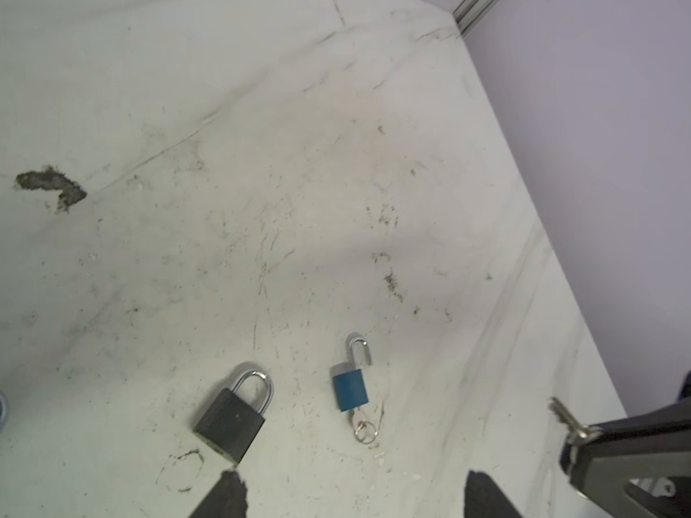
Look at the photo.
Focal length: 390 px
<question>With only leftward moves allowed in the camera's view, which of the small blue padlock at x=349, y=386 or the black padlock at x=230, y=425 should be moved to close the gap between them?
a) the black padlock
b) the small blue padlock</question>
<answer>b</answer>
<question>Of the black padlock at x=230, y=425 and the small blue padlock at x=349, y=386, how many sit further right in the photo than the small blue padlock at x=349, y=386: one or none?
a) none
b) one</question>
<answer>a</answer>
